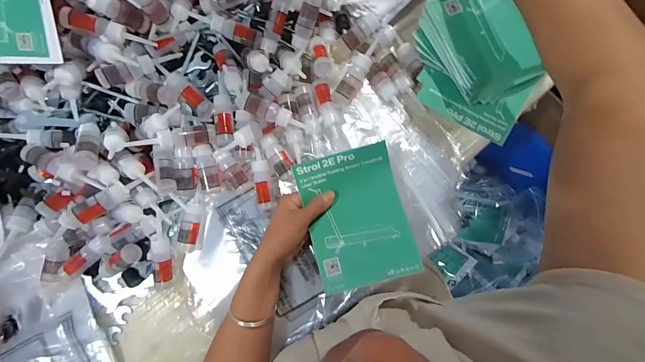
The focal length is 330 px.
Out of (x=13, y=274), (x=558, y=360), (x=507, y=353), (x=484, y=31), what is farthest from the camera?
(x=13, y=274)

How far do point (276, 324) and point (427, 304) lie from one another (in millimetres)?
245

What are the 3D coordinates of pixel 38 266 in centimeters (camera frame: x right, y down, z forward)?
(-39.9, 12.0, 46.3)

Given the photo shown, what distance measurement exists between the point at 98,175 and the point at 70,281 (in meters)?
0.16

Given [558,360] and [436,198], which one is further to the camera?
[436,198]

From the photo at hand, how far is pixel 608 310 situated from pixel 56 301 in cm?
62.0

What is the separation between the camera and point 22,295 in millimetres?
474

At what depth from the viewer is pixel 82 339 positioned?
0.47 metres

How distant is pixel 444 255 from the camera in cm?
99.4

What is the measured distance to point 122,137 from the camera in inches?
16.76

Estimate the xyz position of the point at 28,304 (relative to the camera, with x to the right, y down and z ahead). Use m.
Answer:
(-0.425, 0.179, 0.476)

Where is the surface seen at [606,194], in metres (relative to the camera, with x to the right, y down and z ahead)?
(0.217, 0.010, 0.252)

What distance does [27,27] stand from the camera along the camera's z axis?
408 millimetres

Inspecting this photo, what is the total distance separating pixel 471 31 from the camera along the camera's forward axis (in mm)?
421

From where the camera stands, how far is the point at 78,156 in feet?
1.37

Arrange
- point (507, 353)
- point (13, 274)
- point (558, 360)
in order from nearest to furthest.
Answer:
point (558, 360) → point (507, 353) → point (13, 274)

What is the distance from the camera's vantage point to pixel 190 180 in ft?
1.53

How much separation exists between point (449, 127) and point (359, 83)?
149 mm

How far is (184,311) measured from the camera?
471mm

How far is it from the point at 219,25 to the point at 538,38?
39.1cm

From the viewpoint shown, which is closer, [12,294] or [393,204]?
[393,204]

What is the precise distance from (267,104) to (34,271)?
0.41 metres

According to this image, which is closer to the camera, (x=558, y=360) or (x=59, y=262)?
(x=558, y=360)
